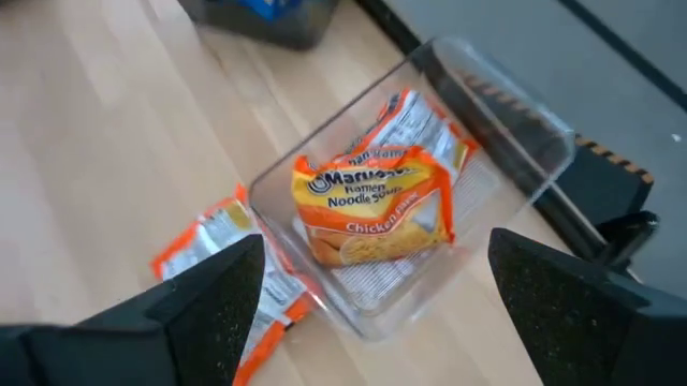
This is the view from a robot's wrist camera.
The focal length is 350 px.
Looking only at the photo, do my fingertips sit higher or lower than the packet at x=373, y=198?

Lower.

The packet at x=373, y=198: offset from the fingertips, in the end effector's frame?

1.3 cm to the right, then 5.1 cm down, then 17.3 cm forward.

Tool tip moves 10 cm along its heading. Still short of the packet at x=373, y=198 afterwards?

Yes.

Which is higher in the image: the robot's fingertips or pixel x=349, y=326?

The robot's fingertips.

